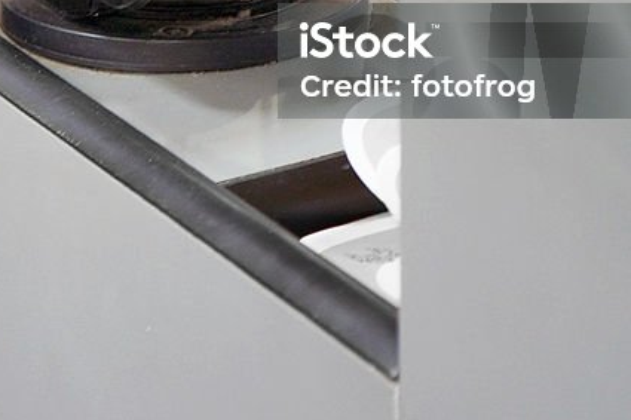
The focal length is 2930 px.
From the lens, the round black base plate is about 123.6 cm away.
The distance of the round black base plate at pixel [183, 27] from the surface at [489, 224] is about 31.2 cm.
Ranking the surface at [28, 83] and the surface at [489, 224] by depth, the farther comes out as the surface at [28, 83].
